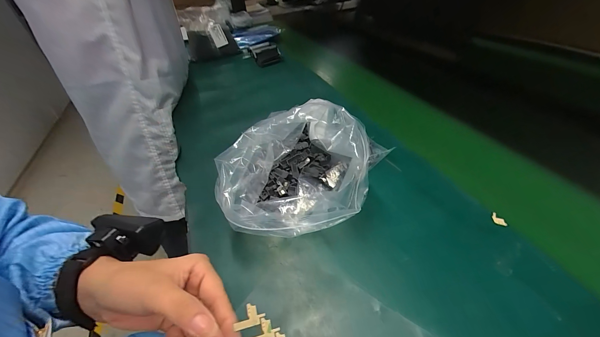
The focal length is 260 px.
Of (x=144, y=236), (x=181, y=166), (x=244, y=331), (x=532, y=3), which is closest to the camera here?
(x=244, y=331)

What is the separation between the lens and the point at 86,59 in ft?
1.428

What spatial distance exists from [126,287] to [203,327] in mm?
64

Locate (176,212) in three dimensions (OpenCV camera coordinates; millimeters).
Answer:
(-304, 108, 631)

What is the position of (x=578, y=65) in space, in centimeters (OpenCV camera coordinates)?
(57.1, -21.2, 52.4)

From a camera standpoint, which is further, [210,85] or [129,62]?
[210,85]

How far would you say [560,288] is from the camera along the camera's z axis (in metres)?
0.233

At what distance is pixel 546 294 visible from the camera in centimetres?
23.1

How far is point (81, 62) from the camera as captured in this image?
43.7 cm

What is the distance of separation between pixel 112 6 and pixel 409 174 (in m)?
0.516

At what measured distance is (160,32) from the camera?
0.493 m

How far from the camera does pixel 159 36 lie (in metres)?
0.493

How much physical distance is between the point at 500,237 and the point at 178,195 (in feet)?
2.018

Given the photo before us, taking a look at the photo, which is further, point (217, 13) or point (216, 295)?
point (217, 13)

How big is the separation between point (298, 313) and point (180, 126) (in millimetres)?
440

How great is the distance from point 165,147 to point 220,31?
40.3 centimetres

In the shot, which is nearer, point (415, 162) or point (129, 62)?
point (415, 162)

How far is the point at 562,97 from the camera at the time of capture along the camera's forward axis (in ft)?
1.779

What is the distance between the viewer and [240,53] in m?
0.788

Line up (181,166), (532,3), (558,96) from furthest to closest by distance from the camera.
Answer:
(532,3) > (558,96) > (181,166)

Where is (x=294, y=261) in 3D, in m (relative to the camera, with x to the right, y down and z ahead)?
(-0.006, 0.101, 0.277)

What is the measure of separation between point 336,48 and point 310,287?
31.61 inches

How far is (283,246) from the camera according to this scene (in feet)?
0.955
